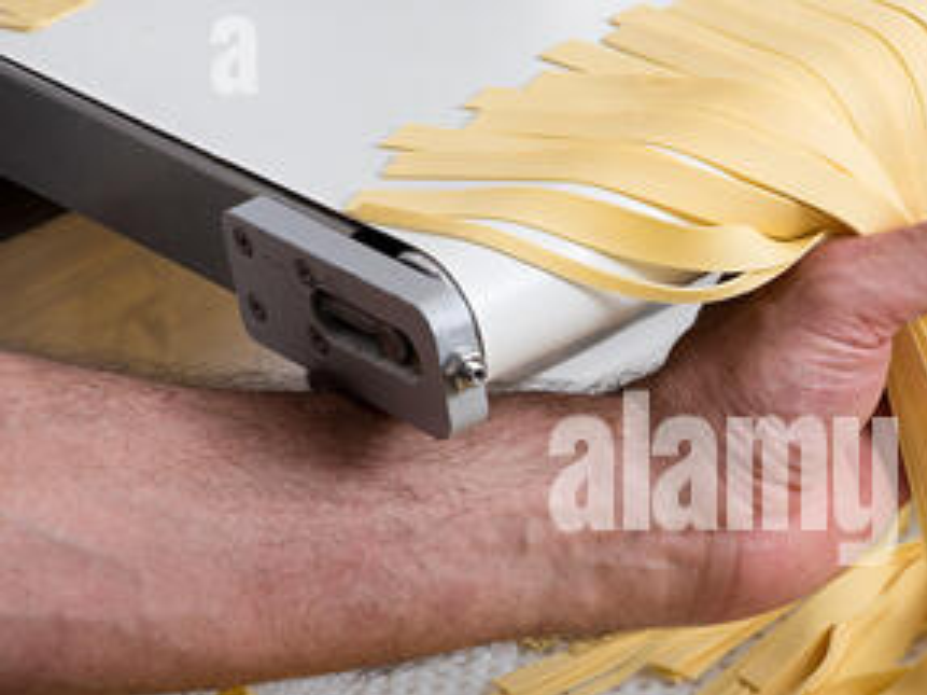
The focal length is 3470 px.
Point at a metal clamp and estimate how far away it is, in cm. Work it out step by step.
Pixel: (356, 315)
Endpoints: (224, 221), (486, 405)
Apparent size = √((486 − 224)² + (405 − 221)²) = 320 px
True size ≈ 7.8 cm
Distance from the camera = focal length × true size / apparent size = 3470 × 7.8 / 320 = 84.6 cm
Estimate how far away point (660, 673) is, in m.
1.106
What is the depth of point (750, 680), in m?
1.081
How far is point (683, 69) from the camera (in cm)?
91.6
